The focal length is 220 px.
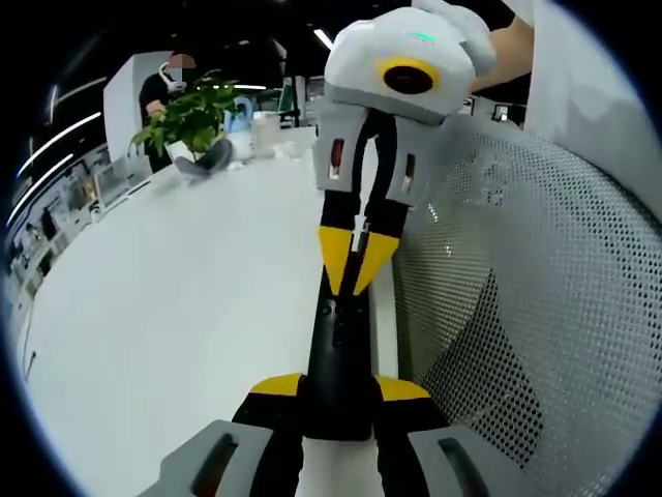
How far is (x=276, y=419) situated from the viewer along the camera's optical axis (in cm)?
6.6

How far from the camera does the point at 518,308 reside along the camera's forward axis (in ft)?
0.361

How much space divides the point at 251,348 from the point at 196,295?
0.289ft

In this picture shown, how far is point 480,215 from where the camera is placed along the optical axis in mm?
157

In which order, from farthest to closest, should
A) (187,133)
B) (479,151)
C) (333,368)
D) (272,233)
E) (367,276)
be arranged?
1. (187,133)
2. (272,233)
3. (479,151)
4. (367,276)
5. (333,368)

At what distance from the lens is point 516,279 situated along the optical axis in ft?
0.384

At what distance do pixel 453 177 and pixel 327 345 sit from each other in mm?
197

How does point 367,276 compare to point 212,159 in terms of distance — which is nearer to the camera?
point 367,276

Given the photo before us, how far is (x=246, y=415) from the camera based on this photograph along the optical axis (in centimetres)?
6.6

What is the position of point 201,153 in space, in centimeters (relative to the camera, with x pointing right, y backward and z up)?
(-41.3, -48.0, 32.8)

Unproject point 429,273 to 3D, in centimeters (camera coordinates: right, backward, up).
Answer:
(8.1, -19.3, -0.7)

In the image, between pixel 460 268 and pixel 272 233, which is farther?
pixel 272 233

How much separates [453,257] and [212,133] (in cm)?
65.2

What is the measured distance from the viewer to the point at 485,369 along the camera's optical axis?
11.7 cm

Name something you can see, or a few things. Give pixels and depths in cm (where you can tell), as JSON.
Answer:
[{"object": "long black remote control", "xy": [337, 362], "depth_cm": 11.8}, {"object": "white cup", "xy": [266, 129], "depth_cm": 47.5}, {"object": "person", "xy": [166, 88]}, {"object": "white bench", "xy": [155, 311]}, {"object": "green potted plant", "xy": [191, 119], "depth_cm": 38.5}]

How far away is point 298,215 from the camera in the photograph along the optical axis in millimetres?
279

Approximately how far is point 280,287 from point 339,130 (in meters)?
0.132

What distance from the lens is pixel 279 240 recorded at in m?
0.236
